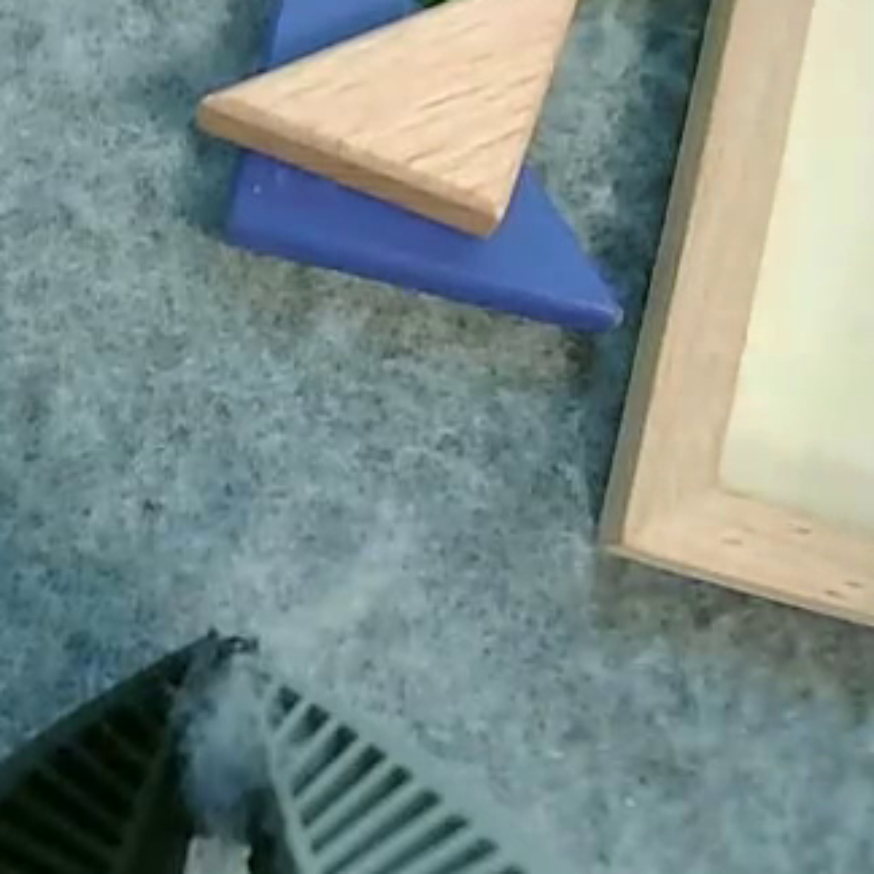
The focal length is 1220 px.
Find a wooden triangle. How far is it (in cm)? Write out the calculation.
Pixel: (416, 111)
Edge pixels: (389, 24), (469, 230)
Size in the image = sqrt((469 - 389)^2 + (230 - 24)^2) = 221 px
True size: about 2.4 cm
Depth = focal length * true size / size in the image = 1220 * 2.4 / 221 = 13.2 cm
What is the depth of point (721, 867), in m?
0.140
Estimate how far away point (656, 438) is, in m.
0.138
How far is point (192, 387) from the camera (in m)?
0.143
